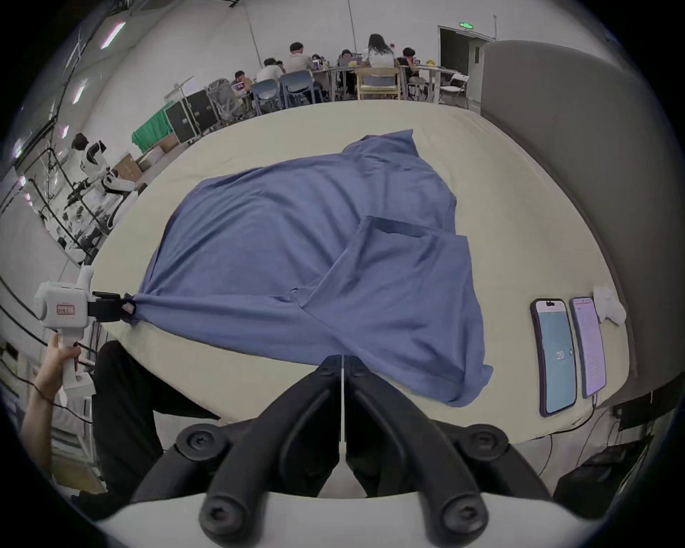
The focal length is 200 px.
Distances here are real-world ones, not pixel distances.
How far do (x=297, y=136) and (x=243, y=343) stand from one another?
2.306 ft

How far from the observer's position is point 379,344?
0.200 metres

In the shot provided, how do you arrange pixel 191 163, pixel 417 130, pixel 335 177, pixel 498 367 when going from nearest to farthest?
pixel 498 367, pixel 335 177, pixel 417 130, pixel 191 163

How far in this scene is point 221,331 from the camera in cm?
23.0

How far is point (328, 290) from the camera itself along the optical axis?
24.0 centimetres

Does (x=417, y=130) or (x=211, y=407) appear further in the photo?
(x=417, y=130)

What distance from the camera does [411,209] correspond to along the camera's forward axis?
1.042 ft

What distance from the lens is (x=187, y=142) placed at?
3.663 metres

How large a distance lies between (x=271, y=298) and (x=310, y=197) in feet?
0.714

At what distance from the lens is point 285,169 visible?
1.498ft

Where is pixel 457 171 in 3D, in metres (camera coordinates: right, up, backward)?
(0.268, 0.241, -0.385)

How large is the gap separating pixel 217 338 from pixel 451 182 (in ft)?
1.640

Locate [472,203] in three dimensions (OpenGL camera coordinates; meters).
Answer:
(0.250, 0.136, -0.322)

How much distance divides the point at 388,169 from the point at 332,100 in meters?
3.513

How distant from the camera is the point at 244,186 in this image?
0.445 meters

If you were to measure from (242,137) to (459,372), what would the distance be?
1.137m

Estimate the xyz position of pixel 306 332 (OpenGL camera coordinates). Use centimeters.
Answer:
(-3.9, -6.4, -21.7)

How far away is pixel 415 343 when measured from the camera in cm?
19.3

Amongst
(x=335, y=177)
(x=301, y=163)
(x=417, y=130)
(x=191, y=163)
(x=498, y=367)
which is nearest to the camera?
(x=498, y=367)

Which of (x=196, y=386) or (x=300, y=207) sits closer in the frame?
(x=196, y=386)

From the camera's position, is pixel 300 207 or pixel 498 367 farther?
pixel 300 207

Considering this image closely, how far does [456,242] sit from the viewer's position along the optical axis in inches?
10.42

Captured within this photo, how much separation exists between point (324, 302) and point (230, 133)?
129.7 cm
